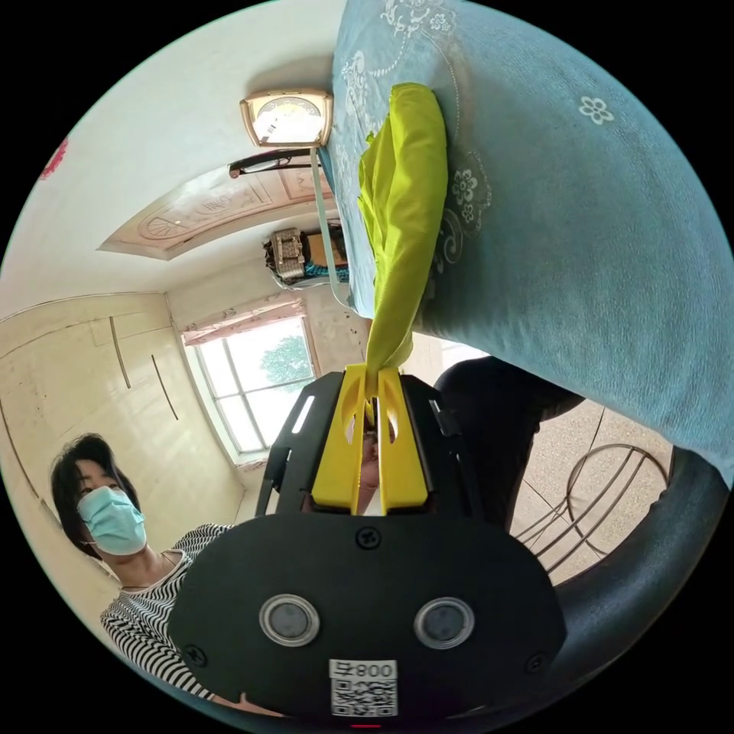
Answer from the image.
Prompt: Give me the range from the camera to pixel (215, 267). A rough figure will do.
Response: 272 cm

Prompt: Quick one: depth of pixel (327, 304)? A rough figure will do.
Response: 349 cm

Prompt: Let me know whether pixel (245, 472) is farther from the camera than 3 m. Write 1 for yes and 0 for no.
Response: 1

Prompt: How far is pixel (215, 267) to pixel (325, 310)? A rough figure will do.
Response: 203 cm

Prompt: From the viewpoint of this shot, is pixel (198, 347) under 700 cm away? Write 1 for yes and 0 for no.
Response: 1

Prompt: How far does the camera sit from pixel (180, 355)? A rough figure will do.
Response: 315 cm

